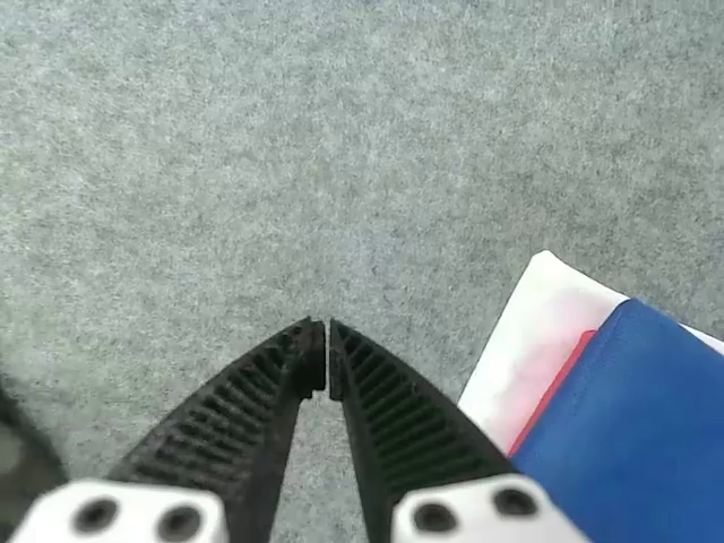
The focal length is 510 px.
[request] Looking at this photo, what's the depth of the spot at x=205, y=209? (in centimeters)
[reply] 21.9 cm
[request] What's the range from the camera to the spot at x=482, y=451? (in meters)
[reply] 0.089 m
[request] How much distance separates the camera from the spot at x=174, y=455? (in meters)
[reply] 0.086 m
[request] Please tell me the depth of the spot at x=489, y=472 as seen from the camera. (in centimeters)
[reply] 8.4 cm
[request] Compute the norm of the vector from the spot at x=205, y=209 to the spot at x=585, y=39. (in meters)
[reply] 0.180 m
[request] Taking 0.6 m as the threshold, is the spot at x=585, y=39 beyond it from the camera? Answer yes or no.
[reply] No
